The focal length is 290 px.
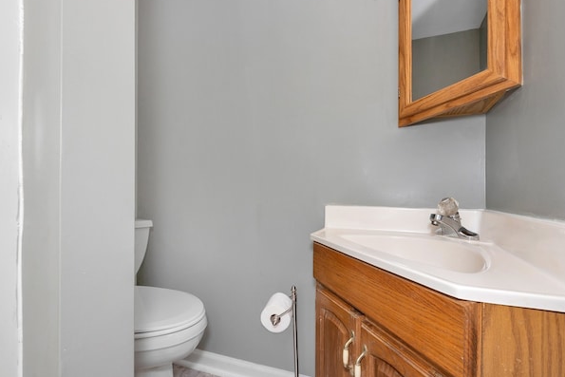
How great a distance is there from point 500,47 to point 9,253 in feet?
3.88

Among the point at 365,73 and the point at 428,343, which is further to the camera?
the point at 365,73

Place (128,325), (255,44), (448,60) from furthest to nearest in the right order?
1. (255,44)
2. (448,60)
3. (128,325)

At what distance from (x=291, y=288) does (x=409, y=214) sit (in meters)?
0.62

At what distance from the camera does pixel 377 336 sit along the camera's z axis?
2.21 feet

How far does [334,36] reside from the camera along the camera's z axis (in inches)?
49.9

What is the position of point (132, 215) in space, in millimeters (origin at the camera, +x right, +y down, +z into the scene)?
(-326, 58, 643)

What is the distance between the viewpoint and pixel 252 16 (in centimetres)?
141

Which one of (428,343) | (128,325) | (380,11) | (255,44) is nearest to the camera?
(428,343)

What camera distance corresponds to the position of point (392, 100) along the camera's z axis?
46.8 inches

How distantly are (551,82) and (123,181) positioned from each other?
3.16ft

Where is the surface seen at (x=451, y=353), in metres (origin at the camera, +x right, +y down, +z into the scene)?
(0.28, 0.27, 0.47)

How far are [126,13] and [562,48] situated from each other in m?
0.92

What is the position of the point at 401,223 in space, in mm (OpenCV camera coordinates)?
(464, 137, 1120)

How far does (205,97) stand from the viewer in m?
1.52

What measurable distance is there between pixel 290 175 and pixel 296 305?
0.59 metres

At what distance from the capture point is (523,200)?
2.47 ft

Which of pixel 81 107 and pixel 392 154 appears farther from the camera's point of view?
pixel 392 154

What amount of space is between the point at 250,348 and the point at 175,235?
27.2 inches

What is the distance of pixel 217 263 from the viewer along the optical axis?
149cm

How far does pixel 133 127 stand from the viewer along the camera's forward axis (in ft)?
2.12

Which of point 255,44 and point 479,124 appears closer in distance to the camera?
point 479,124

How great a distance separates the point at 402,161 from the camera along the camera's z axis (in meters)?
1.17
